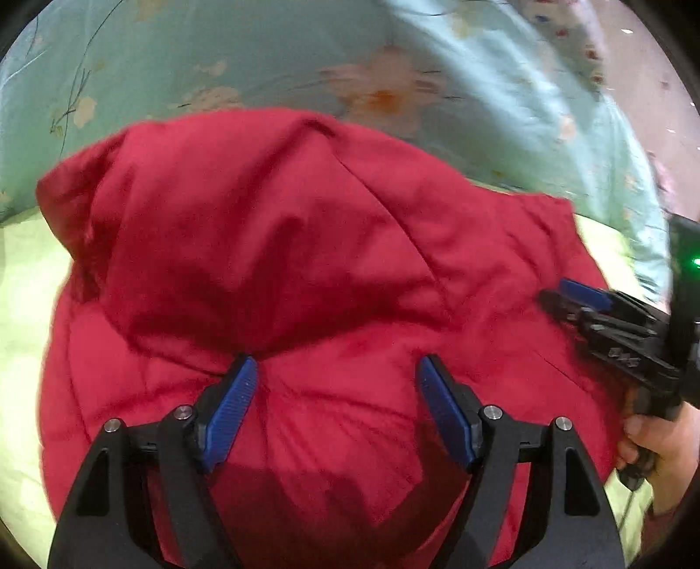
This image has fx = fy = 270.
The camera is separated from point (470,153) by 289 mm.
In camera coordinates, point (345,101) has a depth of 224 mm.
Seen from the camera, of point (488,129) and point (283,64) the further one is point (488,129).
In camera coordinates, point (254,88) has a depth of 195 mm.
Comparing point (557,184) and point (414,144), the smaller distance from the camera belongs to point (414,144).
